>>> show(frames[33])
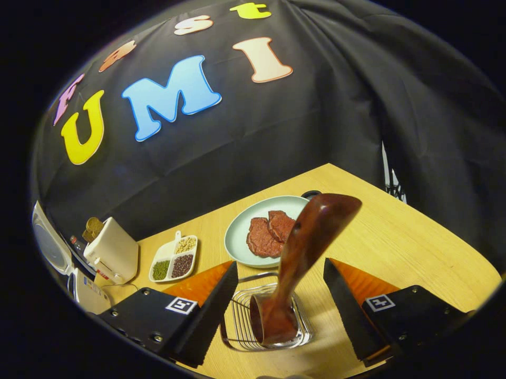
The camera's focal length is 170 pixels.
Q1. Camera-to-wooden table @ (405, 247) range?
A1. 16.4 cm

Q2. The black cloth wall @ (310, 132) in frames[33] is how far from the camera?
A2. 56.3 cm

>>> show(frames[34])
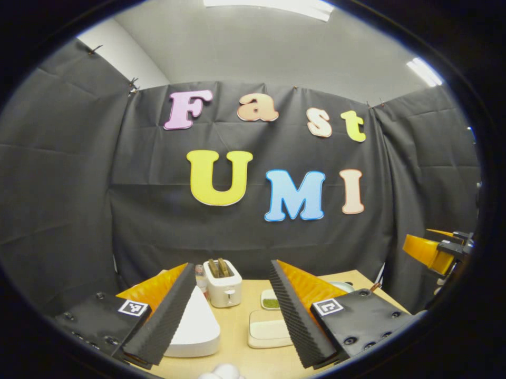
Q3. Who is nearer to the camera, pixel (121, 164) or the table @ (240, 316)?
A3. the table @ (240, 316)

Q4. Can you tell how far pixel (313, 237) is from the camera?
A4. 95.6 cm

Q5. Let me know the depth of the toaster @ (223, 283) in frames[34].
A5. 56.0 cm

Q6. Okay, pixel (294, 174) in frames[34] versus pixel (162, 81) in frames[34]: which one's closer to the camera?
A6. pixel (294, 174) in frames[34]

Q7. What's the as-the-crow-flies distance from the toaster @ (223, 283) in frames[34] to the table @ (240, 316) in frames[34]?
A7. 19.9 cm

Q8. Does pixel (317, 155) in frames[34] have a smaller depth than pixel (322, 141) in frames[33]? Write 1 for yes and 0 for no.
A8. 0

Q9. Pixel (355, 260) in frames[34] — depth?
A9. 98.6 cm

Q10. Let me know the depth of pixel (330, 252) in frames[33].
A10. 23.4 cm

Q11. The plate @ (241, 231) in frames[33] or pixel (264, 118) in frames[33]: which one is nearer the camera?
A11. the plate @ (241, 231) in frames[33]

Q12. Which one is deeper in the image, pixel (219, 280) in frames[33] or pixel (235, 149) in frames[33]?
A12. pixel (235, 149) in frames[33]

